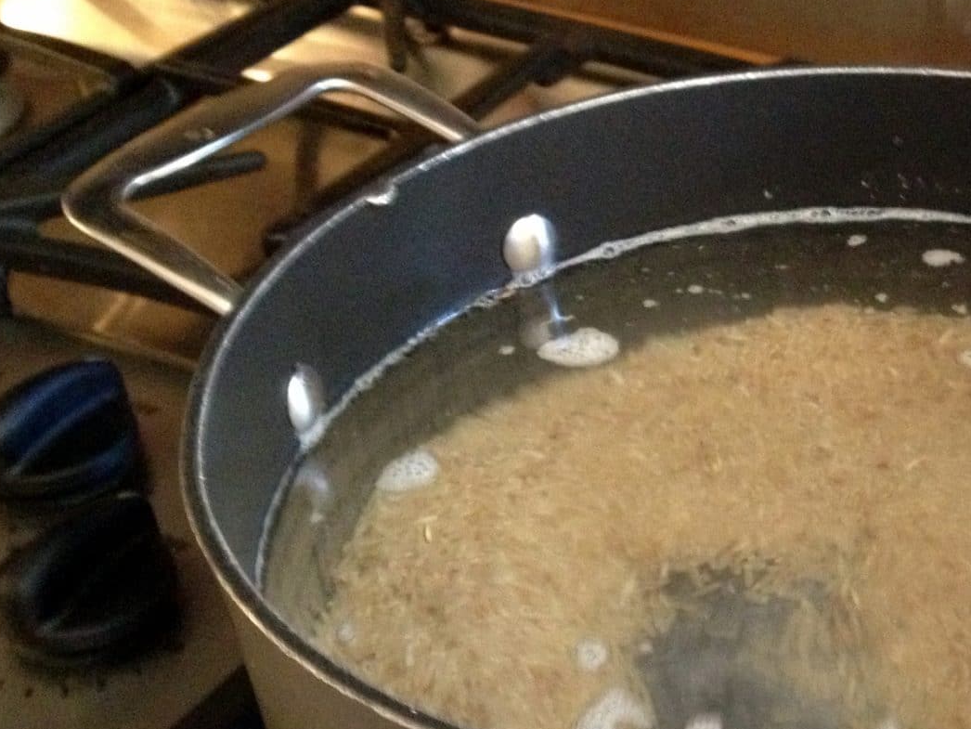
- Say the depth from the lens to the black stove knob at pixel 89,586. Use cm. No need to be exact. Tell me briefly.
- Looks like 59 cm.
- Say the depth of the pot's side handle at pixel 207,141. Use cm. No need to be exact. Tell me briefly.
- Looks like 53 cm.
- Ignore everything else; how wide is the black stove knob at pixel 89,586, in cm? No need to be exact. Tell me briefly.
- About 4 cm, judging by the image.
